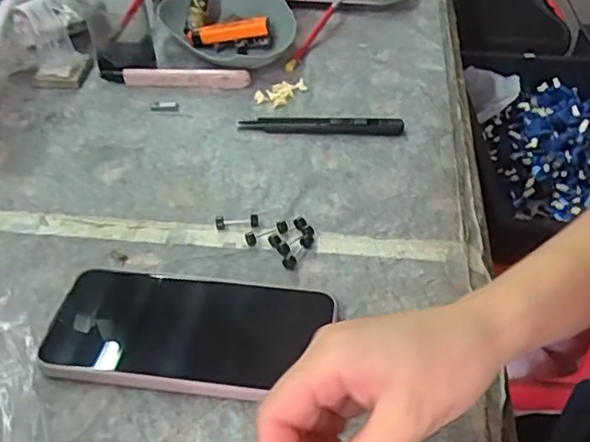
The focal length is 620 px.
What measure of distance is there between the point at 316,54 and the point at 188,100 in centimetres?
13.9

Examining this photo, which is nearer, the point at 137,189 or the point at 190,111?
the point at 137,189

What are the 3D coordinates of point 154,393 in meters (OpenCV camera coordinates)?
(-0.077, 0.095, 0.342)

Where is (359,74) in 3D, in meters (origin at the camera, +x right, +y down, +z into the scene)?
(0.061, -0.139, 0.585)

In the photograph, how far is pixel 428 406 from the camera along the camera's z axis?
9.46 inches

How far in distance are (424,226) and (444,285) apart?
57mm

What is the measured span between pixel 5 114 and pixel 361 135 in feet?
1.010

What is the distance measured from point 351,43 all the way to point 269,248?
11.83 inches

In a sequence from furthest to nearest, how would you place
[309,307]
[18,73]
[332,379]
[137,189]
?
1. [18,73]
2. [137,189]
3. [309,307]
4. [332,379]

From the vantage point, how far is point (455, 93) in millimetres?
569

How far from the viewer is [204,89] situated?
579 millimetres

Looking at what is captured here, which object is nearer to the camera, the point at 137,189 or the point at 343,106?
the point at 137,189

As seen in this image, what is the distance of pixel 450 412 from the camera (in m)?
0.244

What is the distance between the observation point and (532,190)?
0.842m

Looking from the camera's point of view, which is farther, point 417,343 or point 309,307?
point 309,307

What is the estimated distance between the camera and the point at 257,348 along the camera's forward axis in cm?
35.2

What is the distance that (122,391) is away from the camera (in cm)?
34.2

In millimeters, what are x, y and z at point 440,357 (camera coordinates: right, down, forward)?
(58, 54, 245)

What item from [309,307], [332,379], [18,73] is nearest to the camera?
[332,379]

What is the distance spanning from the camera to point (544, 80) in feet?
3.267

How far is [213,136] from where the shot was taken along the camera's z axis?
0.521 meters

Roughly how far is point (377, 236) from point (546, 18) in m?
1.000

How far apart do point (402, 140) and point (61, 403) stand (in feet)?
1.043
